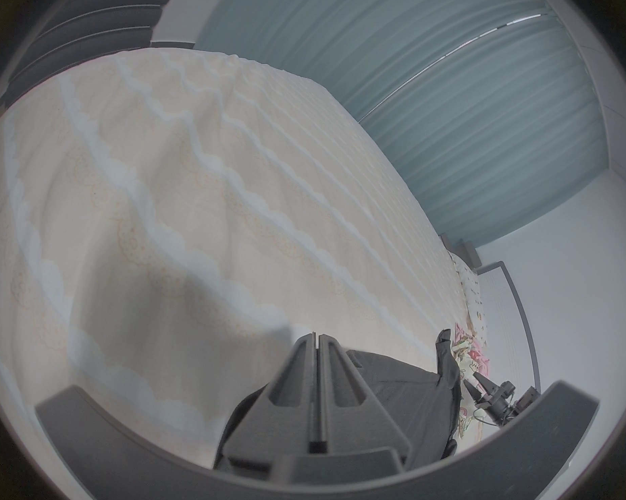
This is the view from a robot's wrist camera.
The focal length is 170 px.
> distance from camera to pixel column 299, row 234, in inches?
6.5 inches
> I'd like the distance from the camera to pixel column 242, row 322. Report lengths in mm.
101 millimetres
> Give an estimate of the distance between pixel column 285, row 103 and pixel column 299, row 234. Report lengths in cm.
32.2 centimetres
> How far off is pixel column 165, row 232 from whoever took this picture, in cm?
8.8 centimetres
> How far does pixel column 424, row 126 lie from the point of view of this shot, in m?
0.941 metres
